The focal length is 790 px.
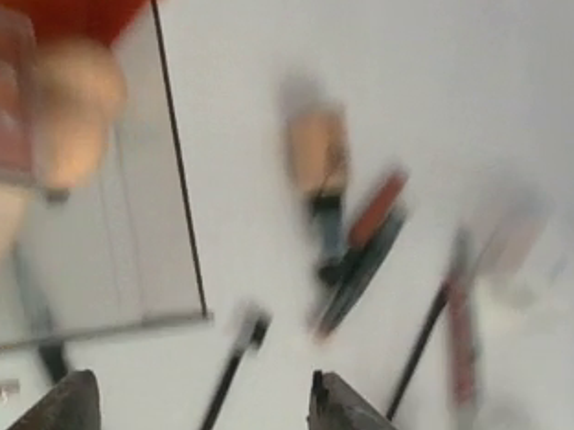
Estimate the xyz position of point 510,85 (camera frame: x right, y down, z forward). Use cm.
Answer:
(17.3, -10.0, 65.3)

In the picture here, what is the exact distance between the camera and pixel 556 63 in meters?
0.68

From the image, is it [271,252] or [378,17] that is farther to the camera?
[378,17]

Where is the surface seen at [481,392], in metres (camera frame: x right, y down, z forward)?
(0.140, 0.130, 0.581)

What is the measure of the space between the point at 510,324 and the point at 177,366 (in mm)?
272

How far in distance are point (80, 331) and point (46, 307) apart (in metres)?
0.02

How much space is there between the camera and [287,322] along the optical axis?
51.4cm

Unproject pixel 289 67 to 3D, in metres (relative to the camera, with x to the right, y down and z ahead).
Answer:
(0.000, -0.099, 0.551)

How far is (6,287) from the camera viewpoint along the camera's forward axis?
16.89 inches

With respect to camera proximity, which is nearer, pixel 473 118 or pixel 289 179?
pixel 289 179

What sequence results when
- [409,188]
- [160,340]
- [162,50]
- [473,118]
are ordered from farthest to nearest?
[473,118] > [409,188] > [162,50] > [160,340]

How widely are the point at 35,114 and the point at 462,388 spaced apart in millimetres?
398

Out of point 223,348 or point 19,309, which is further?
point 223,348

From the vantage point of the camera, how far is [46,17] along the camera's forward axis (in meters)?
0.28

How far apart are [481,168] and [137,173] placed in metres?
0.28

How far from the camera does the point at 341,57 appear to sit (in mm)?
574

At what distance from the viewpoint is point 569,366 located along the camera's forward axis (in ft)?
2.07

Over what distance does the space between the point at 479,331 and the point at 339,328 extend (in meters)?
0.12

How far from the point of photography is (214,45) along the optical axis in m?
0.53

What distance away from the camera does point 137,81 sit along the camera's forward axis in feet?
1.62

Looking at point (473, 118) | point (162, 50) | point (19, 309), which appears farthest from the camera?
point (473, 118)

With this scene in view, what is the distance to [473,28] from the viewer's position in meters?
0.64

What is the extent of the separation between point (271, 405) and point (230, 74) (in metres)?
0.22
